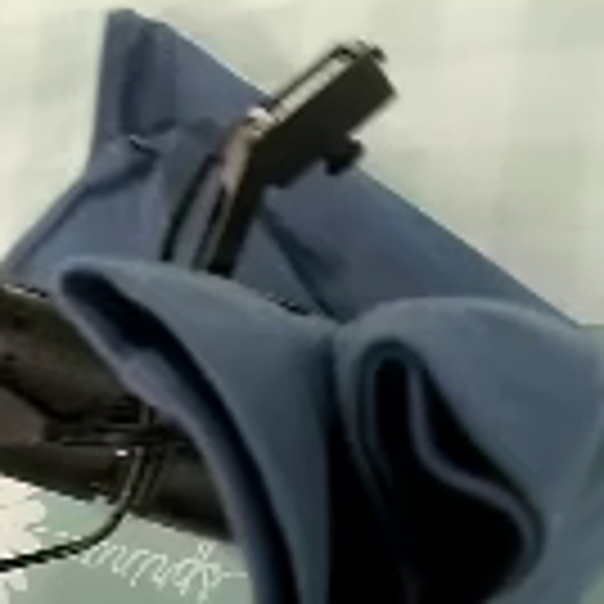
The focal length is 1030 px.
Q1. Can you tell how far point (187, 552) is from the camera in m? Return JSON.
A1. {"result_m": 0.524}

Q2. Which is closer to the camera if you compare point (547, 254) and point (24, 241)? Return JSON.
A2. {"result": "point (547, 254)"}

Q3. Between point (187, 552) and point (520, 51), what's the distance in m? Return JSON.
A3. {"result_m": 0.290}

